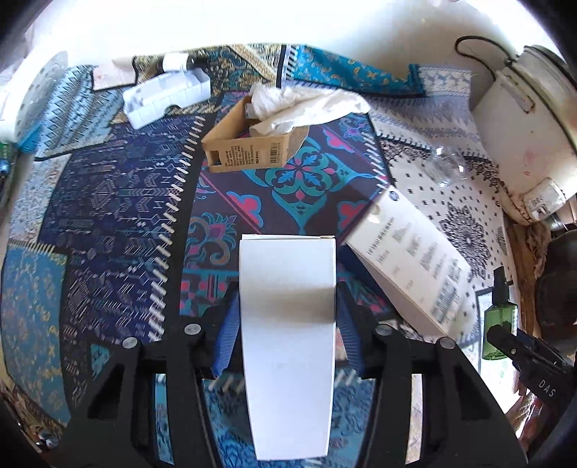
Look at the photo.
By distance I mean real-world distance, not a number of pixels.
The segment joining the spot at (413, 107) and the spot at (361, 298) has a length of 30.7 centimeters.
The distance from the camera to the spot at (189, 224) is 16.7 centimeters.
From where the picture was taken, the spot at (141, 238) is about 15.5 centimeters away.
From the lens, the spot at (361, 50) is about 24.3 centimeters away.
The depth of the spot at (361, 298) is 16.3 centimeters.
